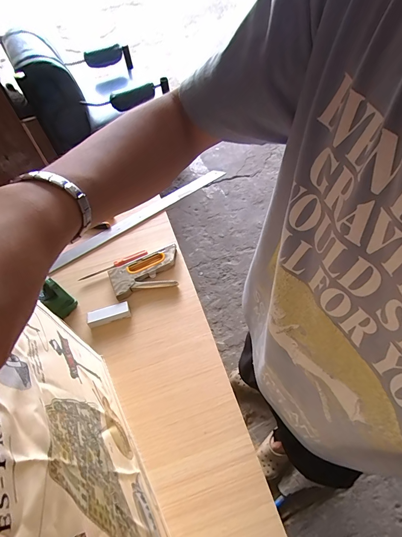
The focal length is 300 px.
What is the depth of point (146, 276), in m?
0.69
